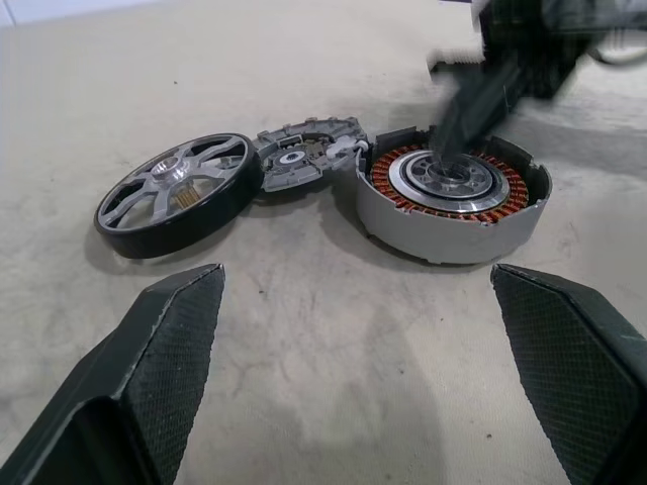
What's the depth to the spot at [307, 187]?
Estimated at 23.2 cm.
What's the distance between the spot at [273, 234] and the spot at [497, 36]?
Roughly 14.8 cm in a straight line.
For this image, determine the depth of the spot at [455, 325].
I'd estimate 15.6 cm.
Checking: how far is the spot at [273, 234] from my camera right now?
Somewhere near 19.9 cm.
Looking at this photo, what's the depth of the spot at [592, 233]?
Depth: 19.8 cm.
Distance of the spot at [599, 269] relative to the spot at [551, 93]?
Approximately 9.3 cm.
If you stretched a string from the spot at [592, 233] straight to the spot at [455, 325], how long would it be?
Just about 10.0 cm.
Depth of the spot at [497, 36] from the viewer?
Approximately 19.5 cm.
